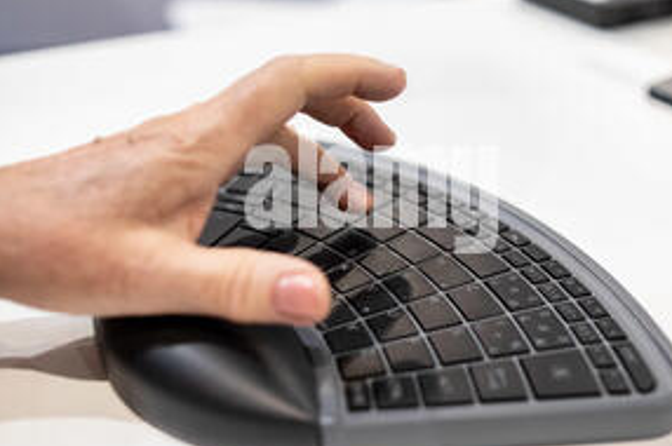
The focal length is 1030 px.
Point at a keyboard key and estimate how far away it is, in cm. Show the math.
Position in the image: (560, 376)
Edges: (522, 367), (597, 383)
Apparent span = sqrt((597 - 522)**2 + (383 - 367)**2) = 77 px
True span ~ 3.2 cm
Depth = focal length * true span / apparent span = 1030 * 3.2 / 77 = 42.8 cm
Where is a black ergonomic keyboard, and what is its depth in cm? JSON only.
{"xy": [407, 334], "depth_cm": 44.8}
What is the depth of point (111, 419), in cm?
44.2
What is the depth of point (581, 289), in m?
0.480
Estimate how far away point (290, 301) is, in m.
0.419
